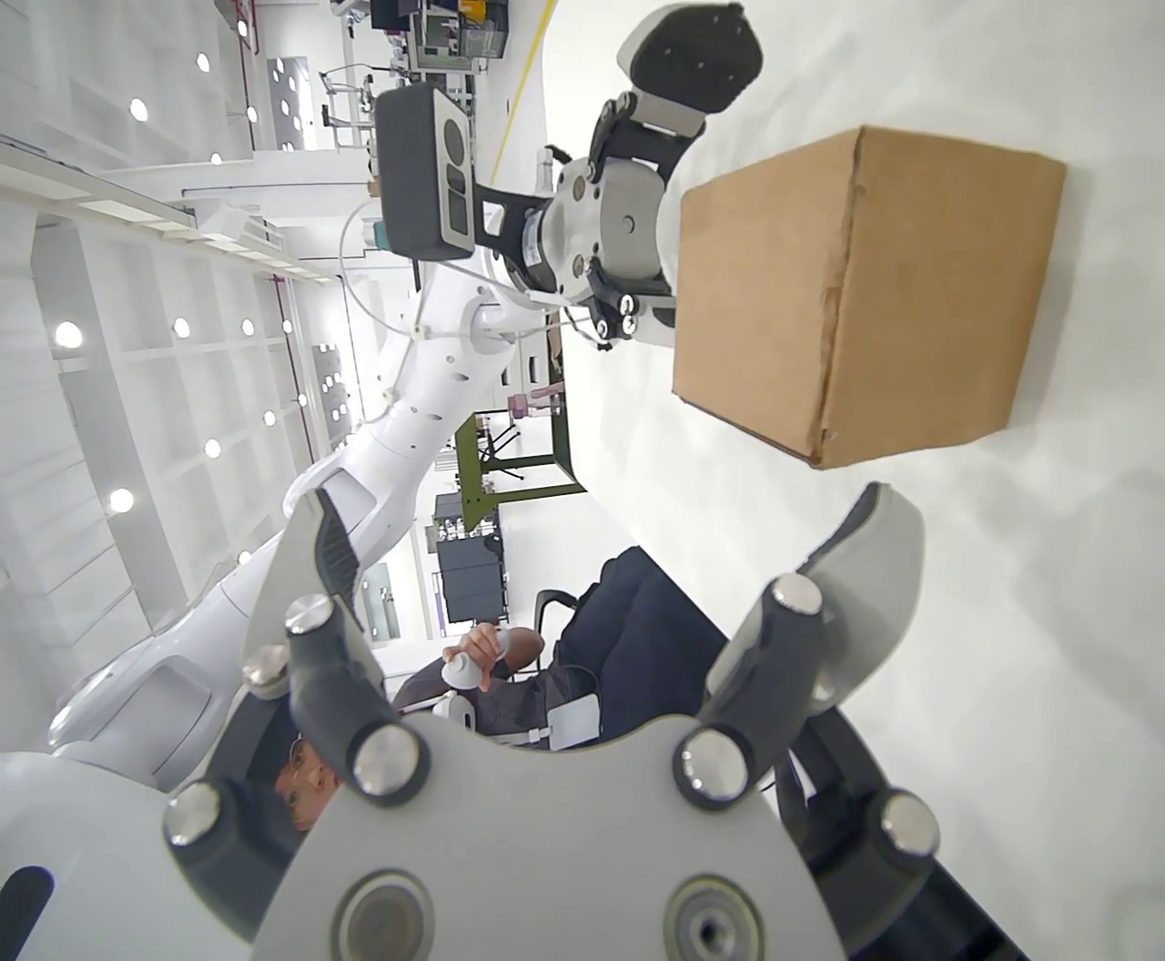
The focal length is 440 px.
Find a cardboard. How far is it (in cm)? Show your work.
Location: (863, 278)
Edge pixels: (827, 467), (883, 128)
Apparent size = √((883 - 827)² + (467 - 128)²) = 344 px
Real size ≈ 8.0 cm
Depth = focal length × real size / apparent size = 440 × 8.0 / 344 = 10.2 cm
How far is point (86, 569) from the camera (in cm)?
363.6
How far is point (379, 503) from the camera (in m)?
0.40
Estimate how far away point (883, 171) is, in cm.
9.1
